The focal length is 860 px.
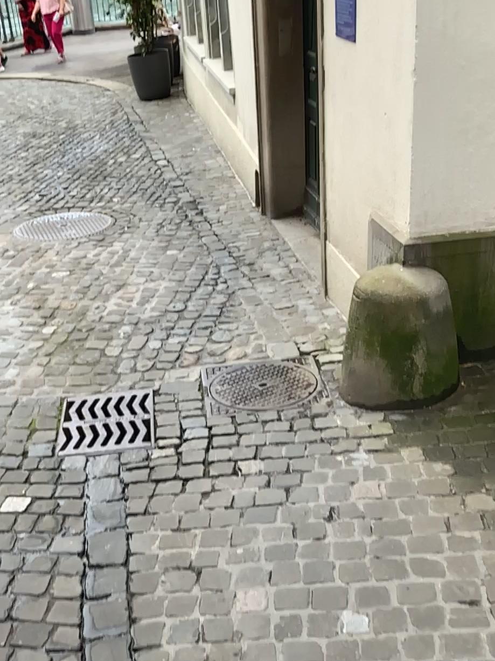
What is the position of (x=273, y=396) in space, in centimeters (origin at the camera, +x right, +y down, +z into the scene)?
(11, 27, 355)

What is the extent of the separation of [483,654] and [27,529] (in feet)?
4.78

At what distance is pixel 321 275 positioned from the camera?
4839 mm

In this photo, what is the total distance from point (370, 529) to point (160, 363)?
1.62m

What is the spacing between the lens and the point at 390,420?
3.22 metres

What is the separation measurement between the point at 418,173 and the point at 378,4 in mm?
660

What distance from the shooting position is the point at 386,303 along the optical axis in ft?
10.6

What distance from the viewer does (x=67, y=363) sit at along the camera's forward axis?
3959mm

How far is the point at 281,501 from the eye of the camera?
2.78 meters

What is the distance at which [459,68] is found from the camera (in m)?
3.08

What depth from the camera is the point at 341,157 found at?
3.93m

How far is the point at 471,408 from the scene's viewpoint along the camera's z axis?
3.21 meters

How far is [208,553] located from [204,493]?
1.17ft

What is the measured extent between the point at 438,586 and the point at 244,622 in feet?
1.73

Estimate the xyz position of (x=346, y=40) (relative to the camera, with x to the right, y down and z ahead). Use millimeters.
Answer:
(403, -1186, 3606)

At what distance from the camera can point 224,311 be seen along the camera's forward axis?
446 centimetres

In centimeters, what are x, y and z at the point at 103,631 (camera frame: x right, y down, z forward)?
(-38, 80, 226)
